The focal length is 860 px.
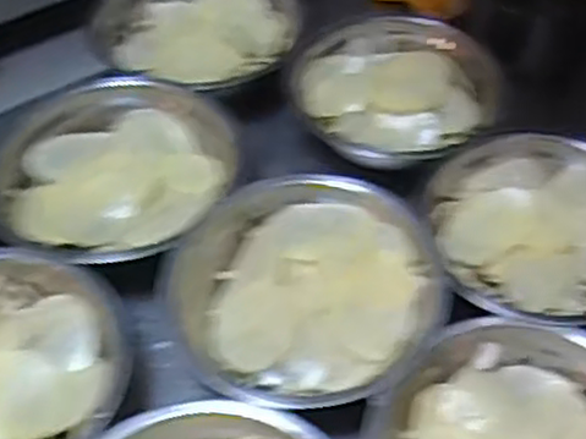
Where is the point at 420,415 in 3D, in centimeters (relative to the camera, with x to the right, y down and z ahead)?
(8.3, 12.7, 56.0)

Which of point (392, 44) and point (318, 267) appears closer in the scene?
point (318, 267)

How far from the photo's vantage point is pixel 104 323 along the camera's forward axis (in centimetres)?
61.6

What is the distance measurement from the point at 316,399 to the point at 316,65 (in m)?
0.324

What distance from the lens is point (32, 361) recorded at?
59.1cm

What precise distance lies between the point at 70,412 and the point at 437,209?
30.1 centimetres

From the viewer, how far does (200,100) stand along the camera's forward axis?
0.721 m

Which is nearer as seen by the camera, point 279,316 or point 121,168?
point 279,316

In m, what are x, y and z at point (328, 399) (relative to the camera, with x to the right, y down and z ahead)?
(0.024, 0.116, 0.562)

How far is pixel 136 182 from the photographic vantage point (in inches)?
26.76

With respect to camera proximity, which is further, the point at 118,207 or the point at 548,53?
the point at 548,53

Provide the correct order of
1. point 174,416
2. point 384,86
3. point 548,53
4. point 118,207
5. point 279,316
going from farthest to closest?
point 548,53 > point 384,86 > point 118,207 > point 279,316 > point 174,416

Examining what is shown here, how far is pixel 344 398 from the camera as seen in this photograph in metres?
0.560

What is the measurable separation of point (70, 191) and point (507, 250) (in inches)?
13.18

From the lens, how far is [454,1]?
867mm

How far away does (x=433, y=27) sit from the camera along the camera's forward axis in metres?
0.767

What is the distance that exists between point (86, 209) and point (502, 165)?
328mm

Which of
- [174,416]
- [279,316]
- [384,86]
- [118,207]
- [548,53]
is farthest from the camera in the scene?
[548,53]

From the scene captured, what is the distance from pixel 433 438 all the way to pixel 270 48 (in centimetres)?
42.6

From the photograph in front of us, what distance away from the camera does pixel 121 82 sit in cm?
69.4

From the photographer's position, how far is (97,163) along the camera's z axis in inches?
27.27

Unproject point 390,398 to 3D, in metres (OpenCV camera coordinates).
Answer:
(0.063, 0.114, 0.553)

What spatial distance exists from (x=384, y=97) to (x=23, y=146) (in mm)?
298
